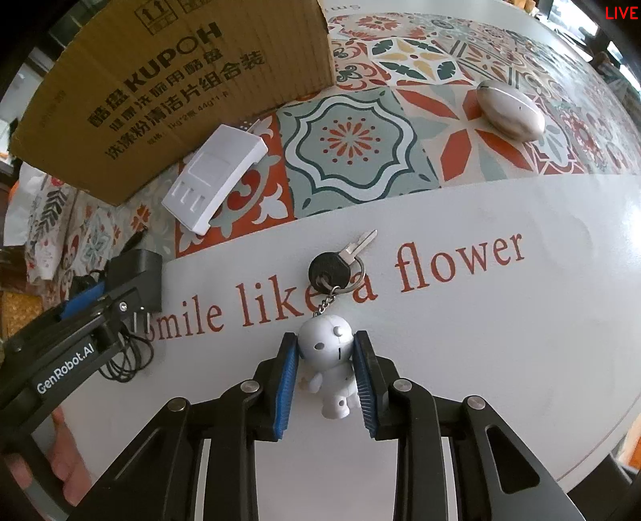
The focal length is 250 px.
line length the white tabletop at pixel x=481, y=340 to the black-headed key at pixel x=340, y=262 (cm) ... 9
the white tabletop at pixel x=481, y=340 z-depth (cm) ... 12
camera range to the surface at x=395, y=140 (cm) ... 14
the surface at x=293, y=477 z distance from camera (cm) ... 12
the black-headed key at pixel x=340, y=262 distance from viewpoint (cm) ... 13
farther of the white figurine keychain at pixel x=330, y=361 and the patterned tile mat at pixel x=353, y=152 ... patterned tile mat
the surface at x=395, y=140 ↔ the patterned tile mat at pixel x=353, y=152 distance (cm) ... 3
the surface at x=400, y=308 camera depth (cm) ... 13
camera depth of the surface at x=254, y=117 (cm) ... 16
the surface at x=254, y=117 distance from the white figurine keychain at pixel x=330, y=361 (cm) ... 18
